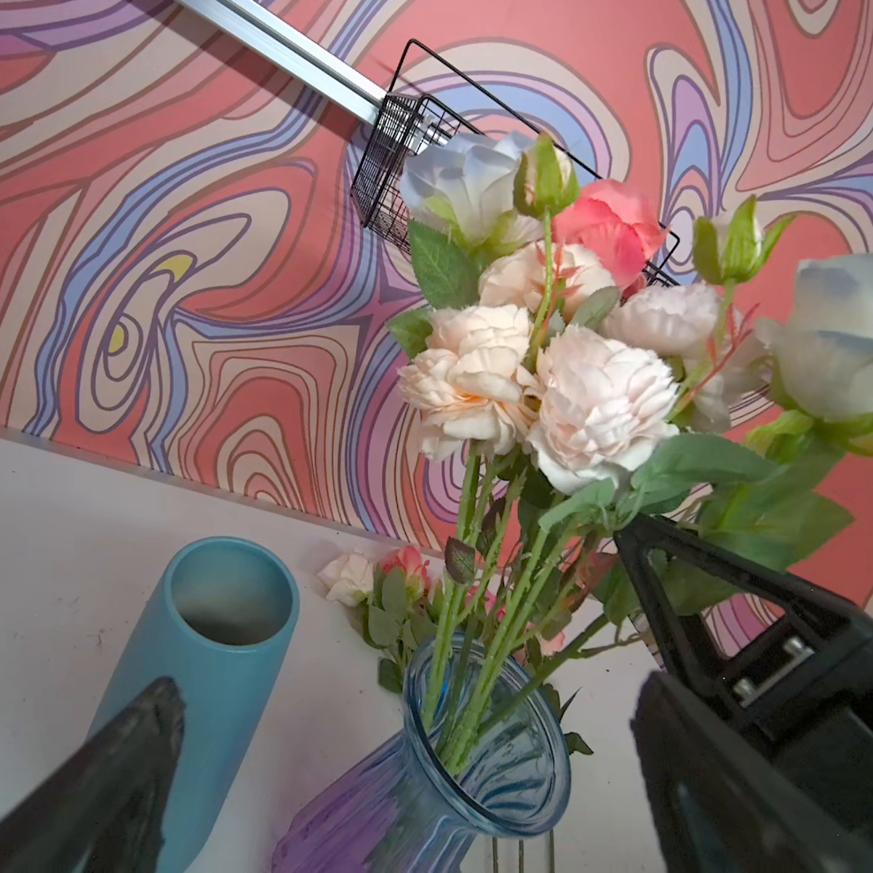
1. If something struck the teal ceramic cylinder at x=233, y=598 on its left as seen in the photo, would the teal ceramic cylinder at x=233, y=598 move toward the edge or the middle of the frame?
The middle.
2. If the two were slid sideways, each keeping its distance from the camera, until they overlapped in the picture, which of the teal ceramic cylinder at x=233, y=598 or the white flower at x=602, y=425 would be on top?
The white flower.
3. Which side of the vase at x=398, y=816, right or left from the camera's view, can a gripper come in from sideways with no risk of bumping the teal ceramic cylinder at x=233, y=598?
Right.
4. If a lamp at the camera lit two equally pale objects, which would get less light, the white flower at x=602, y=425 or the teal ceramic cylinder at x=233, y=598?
The teal ceramic cylinder.
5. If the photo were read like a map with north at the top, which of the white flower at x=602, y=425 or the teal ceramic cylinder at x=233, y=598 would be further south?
The teal ceramic cylinder.
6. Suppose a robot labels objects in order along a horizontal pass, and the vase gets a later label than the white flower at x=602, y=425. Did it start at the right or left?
Right.
